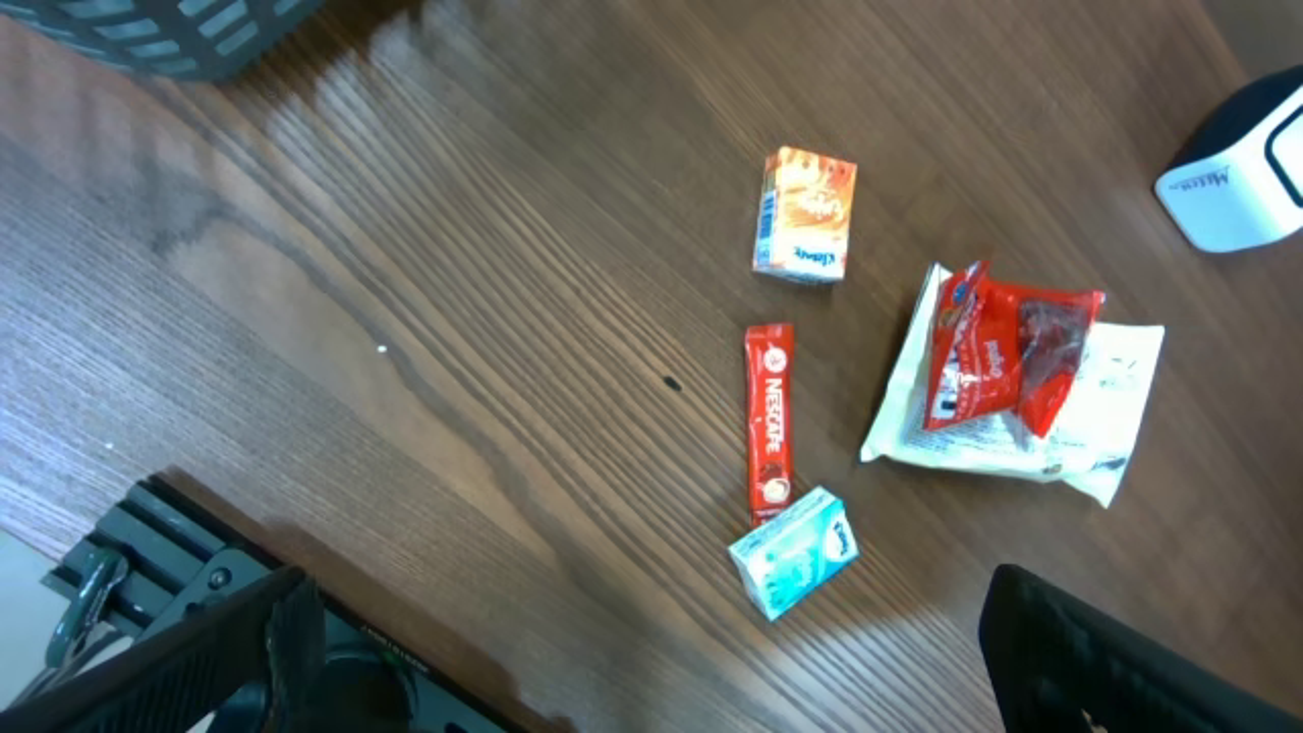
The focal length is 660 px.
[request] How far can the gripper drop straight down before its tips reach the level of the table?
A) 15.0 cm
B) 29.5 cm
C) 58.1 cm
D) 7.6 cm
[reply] B) 29.5 cm
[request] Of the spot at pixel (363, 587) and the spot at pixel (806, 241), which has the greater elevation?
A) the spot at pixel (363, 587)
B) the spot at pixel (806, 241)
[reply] B) the spot at pixel (806, 241)
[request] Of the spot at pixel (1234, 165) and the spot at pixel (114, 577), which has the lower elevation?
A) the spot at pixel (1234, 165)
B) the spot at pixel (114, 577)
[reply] B) the spot at pixel (114, 577)
